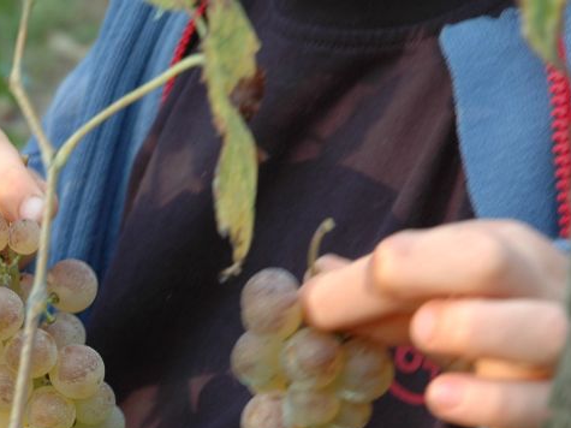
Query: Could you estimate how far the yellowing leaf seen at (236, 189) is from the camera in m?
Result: 0.814
